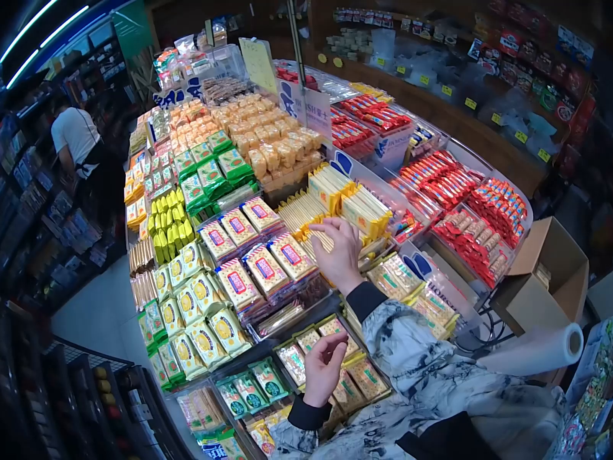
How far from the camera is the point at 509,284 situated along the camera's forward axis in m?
0.626

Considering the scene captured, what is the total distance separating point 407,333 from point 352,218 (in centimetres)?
32.4

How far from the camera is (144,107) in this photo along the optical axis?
11.055 feet

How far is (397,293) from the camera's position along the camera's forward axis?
523 millimetres

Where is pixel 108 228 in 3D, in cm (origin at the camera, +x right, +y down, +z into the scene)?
(-195.7, 0.1, 170.3)

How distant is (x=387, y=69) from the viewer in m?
1.885

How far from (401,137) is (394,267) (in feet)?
1.592

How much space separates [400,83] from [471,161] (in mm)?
1437

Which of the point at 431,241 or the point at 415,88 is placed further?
the point at 415,88

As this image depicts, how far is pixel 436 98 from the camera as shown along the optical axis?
5.490 feet

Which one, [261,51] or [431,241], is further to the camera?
[431,241]

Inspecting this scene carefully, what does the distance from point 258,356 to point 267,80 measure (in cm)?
87.9

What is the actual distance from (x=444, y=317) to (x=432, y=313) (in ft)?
0.107

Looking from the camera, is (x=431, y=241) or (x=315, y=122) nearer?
(x=315, y=122)

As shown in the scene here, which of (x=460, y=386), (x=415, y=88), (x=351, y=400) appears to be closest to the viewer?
(x=460, y=386)

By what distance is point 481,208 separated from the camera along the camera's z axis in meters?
0.737

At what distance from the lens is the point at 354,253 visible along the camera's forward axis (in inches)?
15.58

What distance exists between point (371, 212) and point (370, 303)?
10.11 inches

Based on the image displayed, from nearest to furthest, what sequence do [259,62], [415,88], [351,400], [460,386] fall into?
[460,386], [351,400], [259,62], [415,88]

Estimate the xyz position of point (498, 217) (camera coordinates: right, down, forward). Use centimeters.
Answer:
(72.5, -4.4, 67.7)

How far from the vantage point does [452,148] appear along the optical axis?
39.39 inches

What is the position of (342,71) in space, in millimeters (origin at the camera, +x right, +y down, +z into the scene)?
(415, -1964, 2418)

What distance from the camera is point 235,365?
21.99 inches
